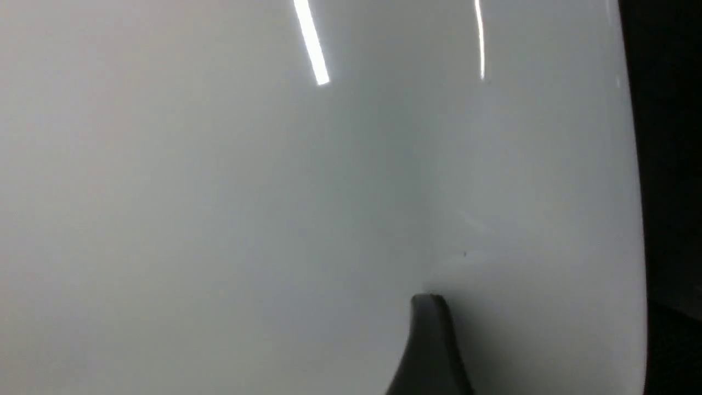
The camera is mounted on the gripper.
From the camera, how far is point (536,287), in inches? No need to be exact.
about 5 in
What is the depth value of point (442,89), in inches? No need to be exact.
about 4 in
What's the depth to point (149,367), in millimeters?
about 150 mm
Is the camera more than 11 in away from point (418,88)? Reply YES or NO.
NO
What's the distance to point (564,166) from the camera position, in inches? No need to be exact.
about 4 in
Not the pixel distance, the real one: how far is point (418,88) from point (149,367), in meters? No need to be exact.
about 0.11 m
